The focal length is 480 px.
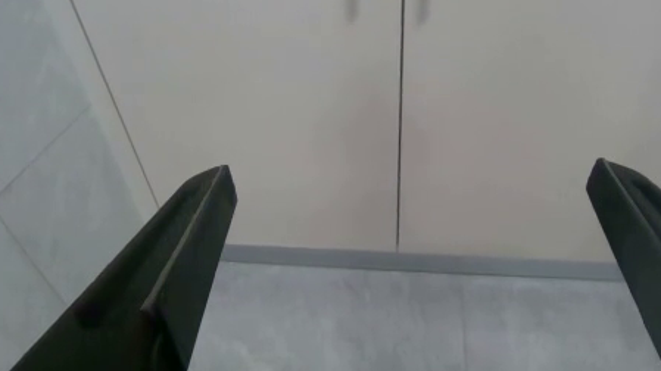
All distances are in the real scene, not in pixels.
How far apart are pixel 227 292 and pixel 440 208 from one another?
465 millimetres

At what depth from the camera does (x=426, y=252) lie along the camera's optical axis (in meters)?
0.84

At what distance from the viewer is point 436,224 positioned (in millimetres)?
791

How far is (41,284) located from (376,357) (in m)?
0.51

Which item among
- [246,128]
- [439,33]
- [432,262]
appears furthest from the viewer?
[432,262]

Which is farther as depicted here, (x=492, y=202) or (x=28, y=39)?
(x=492, y=202)

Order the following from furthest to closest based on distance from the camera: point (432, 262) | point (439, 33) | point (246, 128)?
point (432, 262) > point (246, 128) > point (439, 33)

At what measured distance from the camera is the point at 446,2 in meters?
0.54

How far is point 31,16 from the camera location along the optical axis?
0.58 metres

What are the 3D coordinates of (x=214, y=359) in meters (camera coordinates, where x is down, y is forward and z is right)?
(0.310, 0.864, -0.206)

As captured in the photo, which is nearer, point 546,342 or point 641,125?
point 641,125

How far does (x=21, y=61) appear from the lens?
57.3cm

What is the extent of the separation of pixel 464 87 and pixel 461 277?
45.1 cm

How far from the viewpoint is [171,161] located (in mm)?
757

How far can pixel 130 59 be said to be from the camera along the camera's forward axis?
2.109 ft

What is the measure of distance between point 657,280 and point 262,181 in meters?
0.70

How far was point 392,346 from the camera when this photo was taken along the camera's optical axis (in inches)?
33.21

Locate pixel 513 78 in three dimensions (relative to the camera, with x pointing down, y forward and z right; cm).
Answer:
(-13.5, 59.0, 22.9)

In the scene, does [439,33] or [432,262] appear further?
[432,262]

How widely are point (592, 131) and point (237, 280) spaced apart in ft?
2.31

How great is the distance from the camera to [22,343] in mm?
602

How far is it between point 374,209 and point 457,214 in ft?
0.44

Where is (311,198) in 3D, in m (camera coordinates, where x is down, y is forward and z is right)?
(0.020, 0.781, -0.031)
